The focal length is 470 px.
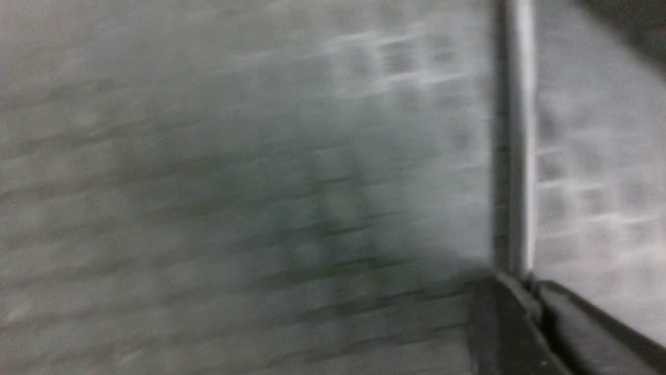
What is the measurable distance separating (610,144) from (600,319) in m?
0.043

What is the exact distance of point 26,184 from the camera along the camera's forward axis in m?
0.109

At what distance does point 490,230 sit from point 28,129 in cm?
10.8

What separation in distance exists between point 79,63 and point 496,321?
0.103 meters

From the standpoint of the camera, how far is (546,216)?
11.2 centimetres

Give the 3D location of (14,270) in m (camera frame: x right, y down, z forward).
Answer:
(-0.077, 0.017, 0.112)

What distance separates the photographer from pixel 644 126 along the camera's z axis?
11.1 cm

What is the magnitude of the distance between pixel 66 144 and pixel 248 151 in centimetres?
4.1

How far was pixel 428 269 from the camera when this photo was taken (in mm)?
115

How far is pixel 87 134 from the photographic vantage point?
0.350ft

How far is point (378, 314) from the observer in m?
0.117

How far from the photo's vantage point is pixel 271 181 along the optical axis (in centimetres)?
11.0

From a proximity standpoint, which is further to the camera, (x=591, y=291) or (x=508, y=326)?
(x=591, y=291)

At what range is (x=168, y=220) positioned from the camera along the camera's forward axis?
0.111 m

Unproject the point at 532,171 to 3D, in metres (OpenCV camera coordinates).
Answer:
(0.044, -0.006, 0.110)

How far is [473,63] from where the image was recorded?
0.107 meters

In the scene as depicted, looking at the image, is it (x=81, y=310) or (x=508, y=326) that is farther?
(x=81, y=310)

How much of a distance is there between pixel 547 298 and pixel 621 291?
30 mm

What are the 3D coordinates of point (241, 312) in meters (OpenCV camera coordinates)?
(-0.025, 0.029, 0.116)

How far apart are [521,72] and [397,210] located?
0.042 meters

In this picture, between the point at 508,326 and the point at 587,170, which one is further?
the point at 587,170
